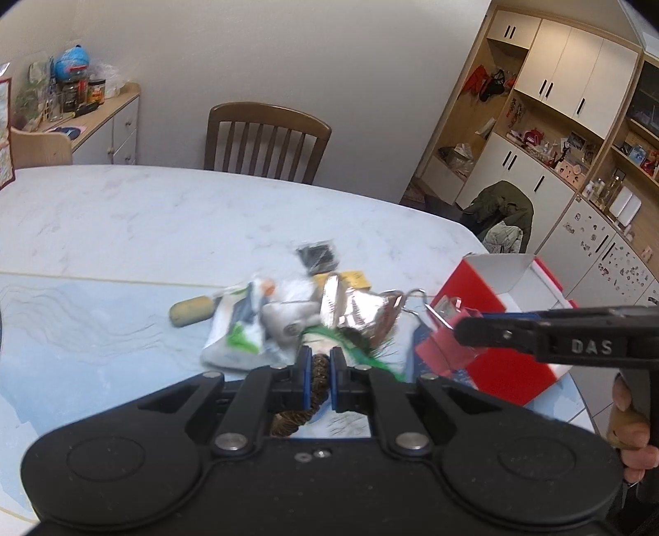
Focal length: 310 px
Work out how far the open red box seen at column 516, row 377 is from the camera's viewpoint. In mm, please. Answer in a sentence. Seen from the camera, the open red box seen at column 516, row 377 lies at a depth of 311 mm.
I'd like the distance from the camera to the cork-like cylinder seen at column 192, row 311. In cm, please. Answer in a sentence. The estimated depth of the cork-like cylinder seen at column 192, row 311 from the camera is 30.5 cm.
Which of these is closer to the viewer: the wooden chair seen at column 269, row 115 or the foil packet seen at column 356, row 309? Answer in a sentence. Between the wooden chair seen at column 269, row 115 and the foil packet seen at column 356, row 309, the lens is nearest to the foil packet.
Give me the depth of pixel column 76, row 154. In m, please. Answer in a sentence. Pixel column 76, row 154 lies at roughly 0.465 m from the camera.
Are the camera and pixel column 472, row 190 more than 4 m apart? No
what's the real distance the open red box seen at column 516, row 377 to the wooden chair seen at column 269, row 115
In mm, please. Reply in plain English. Straight-line distance, the open red box seen at column 516, row 377 to the wooden chair seen at column 269, row 115: 1051 mm.
